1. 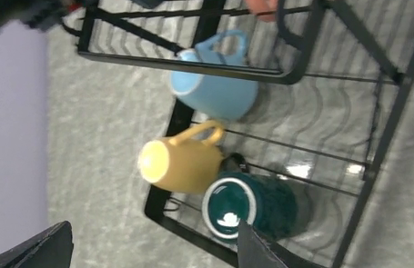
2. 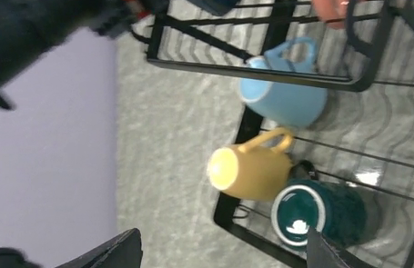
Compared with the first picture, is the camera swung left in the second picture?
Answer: yes
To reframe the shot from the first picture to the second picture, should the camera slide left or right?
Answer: left
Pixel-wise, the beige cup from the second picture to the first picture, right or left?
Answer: left
